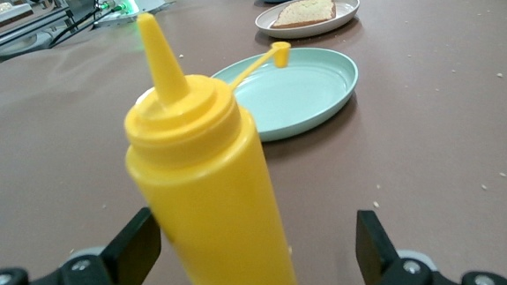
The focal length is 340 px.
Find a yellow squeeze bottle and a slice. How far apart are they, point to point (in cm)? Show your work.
Yellow squeeze bottle: at (197, 164), depth ≈ 10.3 cm
Slice: at (316, 10), depth ≈ 64.8 cm
Difference across the image ≈ 19.9 cm
Depth difference = 64.8 − 10.3 = 54.5 cm
Distance = √(difference across the image² + depth difference²) = √(19.9² + 54.5²) = 58.0 cm
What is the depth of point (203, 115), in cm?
10.4
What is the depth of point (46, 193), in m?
0.344
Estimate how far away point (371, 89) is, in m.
0.391
